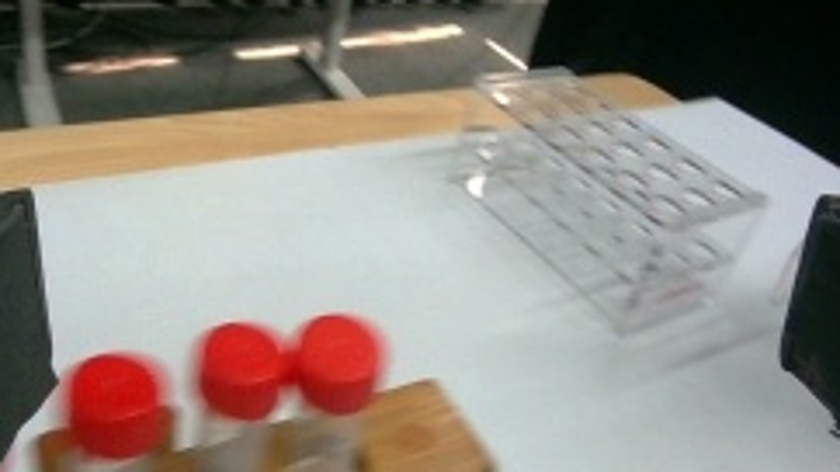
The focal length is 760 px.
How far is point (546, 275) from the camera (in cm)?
42.4
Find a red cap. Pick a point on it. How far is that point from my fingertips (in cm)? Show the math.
Where the fingertips would meet: pixel (408, 242), depth ≈ 11.4 cm
Red cap: pixel (116, 421), depth ≈ 14.2 cm
Ahead = object depth - fingertip depth = 14.2 - 11.4 = 2.8 cm
Right of the fingertips ≈ -5.3 cm
Down from the fingertips ≈ 3.6 cm
Straight-line distance = √(ahead² + right² + down²) = √(2.8² + (-5.3)² + 3.6²) = 7.0 cm
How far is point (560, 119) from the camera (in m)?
0.437
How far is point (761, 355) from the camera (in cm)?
39.6
